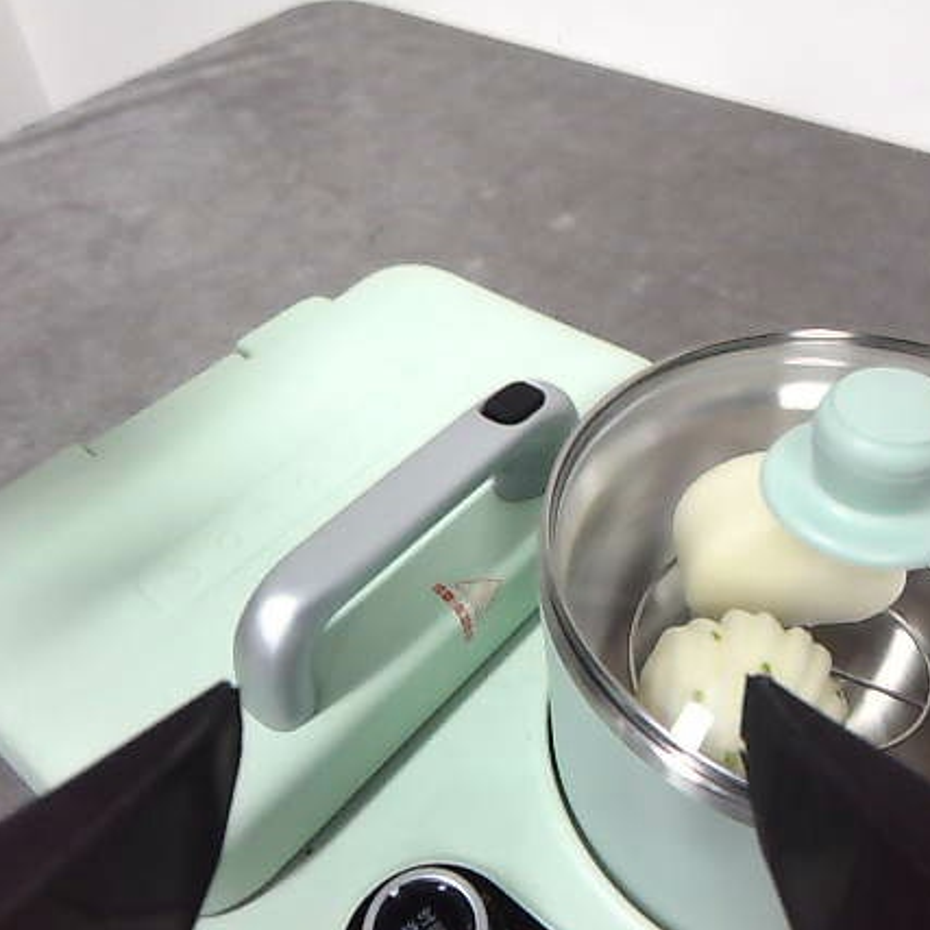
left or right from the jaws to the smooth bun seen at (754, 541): Right.
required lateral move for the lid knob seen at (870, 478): Right.
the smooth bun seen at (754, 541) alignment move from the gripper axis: Right: 7.4 cm / down: 4.5 cm.
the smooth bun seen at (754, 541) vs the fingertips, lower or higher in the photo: Higher.
